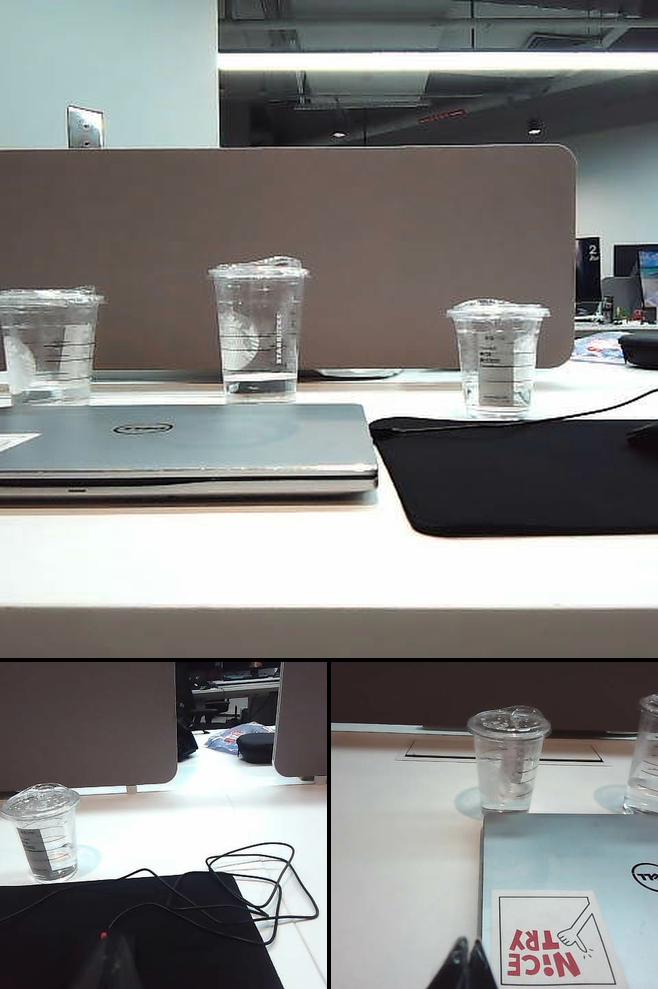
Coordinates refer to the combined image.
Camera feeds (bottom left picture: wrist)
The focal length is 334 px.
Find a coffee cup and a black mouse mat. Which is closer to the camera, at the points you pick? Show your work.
Coffee cup: pixel (43, 834), depth ≈ 40.5 cm
Black mouse mat: pixel (53, 940), depth ≈ 34.1 cm
Depths: 34.1 < 40.5
Answer: black mouse mat
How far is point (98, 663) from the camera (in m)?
0.635
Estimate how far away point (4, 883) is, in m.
0.454
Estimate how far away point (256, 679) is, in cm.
449.2
